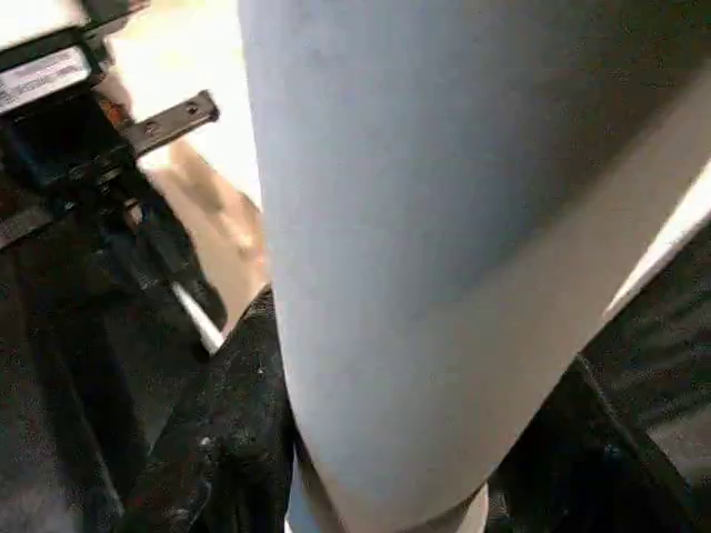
> Tell me the distance from the viewpoint to the surface at <546, 439>.
Options: 71 millimetres | 37 millimetres
71 millimetres
> Tell me the distance from the viewpoint to the surface at <256, 420>.
Options: 133 millimetres | 265 millimetres | 66 millimetres
66 millimetres
> Tell me the distance from the viewpoint to the surface at <9, 475>.
Options: 68 millimetres | 147 millimetres | 14 millimetres | 31 millimetres
147 millimetres
> Tell me the distance from the viewpoint to the surface at <580, 412>.
Options: 37 millimetres | 68 millimetres | 20 millimetres
68 millimetres
> Tell me the distance from the viewpoint to the surface at <623, 453>.
Options: 40 millimetres | 98 millimetres | 26 millimetres | 63 millimetres
63 millimetres
> Tell me the distance from the viewpoint to the surface at <238, 479>.
Options: 64 millimetres | 37 millimetres
64 millimetres
